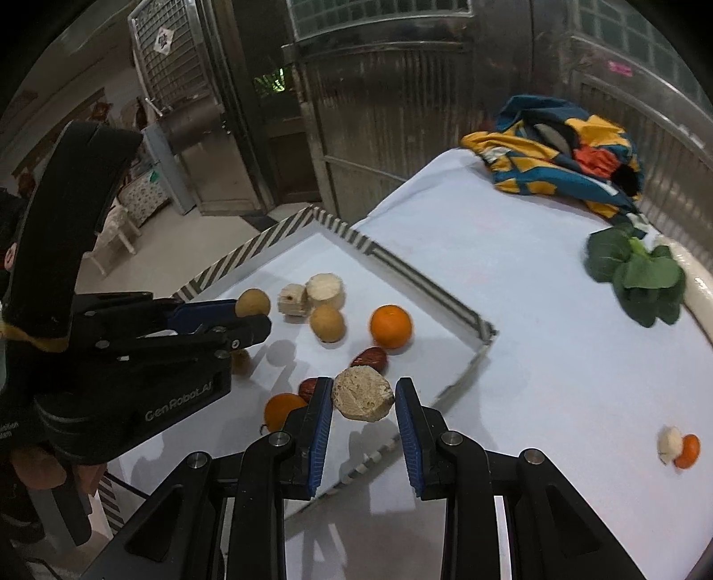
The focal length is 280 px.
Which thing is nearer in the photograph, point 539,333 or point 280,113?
point 539,333

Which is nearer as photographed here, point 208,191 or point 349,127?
point 349,127

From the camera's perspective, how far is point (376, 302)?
23.2 centimetres

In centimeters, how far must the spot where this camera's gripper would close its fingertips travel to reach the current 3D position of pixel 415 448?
5.6

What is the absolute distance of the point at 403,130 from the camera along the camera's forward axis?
0.622 m

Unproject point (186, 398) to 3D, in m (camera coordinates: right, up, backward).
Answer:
(-0.061, -0.029, -0.081)

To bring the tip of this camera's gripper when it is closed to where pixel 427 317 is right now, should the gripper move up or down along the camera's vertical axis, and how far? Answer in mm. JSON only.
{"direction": "up", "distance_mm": 36}

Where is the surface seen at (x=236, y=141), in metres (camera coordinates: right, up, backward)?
(-0.762, 1.097, -1.333)

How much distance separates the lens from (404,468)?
0.154 metres

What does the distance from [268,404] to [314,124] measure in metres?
1.049

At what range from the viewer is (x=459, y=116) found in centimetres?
47.6

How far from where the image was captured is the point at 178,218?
6.938ft

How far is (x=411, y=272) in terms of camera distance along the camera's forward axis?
208mm

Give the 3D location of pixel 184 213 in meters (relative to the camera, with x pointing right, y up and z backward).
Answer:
(-1.683, 1.002, -2.130)

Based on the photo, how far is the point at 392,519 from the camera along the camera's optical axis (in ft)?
0.445

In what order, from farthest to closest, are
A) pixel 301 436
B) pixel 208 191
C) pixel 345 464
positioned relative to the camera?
pixel 208 191, pixel 345 464, pixel 301 436

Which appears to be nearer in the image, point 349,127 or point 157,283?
point 349,127

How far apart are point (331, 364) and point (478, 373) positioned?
109mm

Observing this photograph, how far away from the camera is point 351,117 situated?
2.337 ft

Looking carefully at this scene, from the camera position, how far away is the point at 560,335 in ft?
0.618

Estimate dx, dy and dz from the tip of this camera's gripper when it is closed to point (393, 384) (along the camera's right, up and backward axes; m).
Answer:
(0.024, -0.011, -0.059)

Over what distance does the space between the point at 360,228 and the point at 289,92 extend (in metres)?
1.485

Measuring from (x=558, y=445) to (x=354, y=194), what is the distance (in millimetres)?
1054

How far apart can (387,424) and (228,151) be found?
1919 mm

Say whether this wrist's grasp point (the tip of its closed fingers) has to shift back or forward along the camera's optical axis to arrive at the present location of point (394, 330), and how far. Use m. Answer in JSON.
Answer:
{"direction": "forward", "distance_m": 0.060}

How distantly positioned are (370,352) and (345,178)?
0.967 m

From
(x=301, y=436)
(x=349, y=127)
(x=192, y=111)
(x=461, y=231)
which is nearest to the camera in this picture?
(x=301, y=436)
